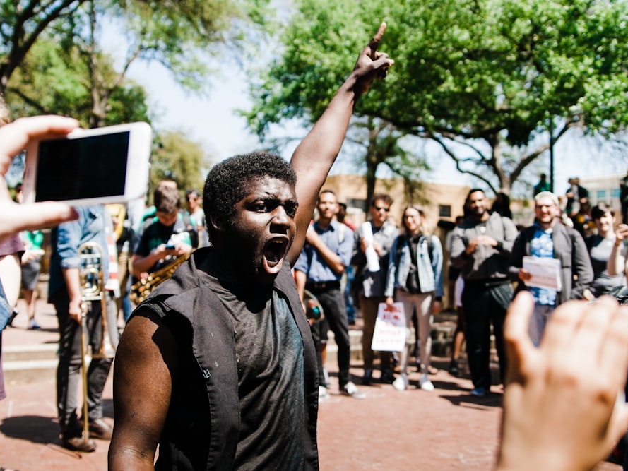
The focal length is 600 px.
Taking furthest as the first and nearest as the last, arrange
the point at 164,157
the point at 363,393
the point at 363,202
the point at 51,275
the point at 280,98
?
the point at 363,202, the point at 164,157, the point at 280,98, the point at 363,393, the point at 51,275

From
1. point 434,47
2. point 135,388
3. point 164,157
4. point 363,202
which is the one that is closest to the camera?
point 135,388

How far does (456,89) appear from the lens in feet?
40.3

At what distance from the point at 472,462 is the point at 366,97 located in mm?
10418

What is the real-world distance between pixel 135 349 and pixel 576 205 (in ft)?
41.6

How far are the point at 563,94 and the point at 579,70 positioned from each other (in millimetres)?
530

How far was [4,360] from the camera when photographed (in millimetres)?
7773

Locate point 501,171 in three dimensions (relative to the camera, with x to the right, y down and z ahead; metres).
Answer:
(5.15, -1.77, 16.56)

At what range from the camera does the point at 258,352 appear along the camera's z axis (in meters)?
2.02

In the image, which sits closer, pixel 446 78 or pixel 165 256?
pixel 165 256

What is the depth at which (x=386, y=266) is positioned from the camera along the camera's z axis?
802 cm

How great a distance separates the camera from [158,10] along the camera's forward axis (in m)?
18.4

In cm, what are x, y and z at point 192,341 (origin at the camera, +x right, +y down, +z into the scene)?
(-37, 33, 183)

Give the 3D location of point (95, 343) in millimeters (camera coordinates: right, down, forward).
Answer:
(-1978, 976, 5361)

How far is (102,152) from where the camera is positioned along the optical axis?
116cm

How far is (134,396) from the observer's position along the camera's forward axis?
1.80 meters

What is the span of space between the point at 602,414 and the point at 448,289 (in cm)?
1250

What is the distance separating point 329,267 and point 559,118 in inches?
303

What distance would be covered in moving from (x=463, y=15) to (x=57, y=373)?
33.2 feet

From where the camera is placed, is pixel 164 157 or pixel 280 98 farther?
pixel 164 157

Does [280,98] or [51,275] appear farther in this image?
[280,98]

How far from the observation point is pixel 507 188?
16.3m

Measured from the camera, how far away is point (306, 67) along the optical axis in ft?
49.6
